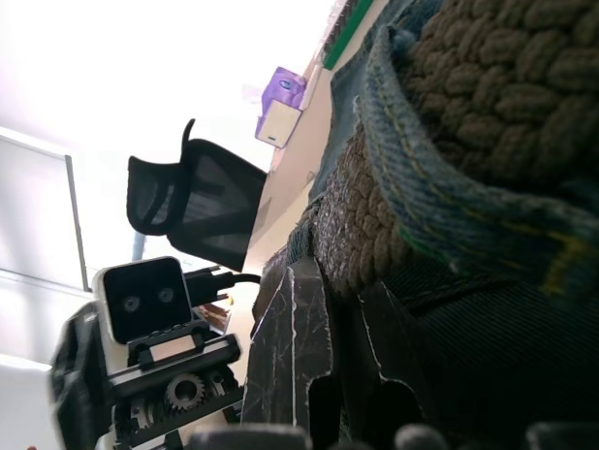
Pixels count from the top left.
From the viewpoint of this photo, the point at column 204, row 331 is 7.1 inches away.
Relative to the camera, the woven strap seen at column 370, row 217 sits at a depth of 2.5 inches.
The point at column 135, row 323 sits 7.2 inches from the camera.
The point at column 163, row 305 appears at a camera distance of 7.6 inches.
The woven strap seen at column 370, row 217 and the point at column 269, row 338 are 1.1 inches apart.
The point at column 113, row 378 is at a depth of 6.0 inches.
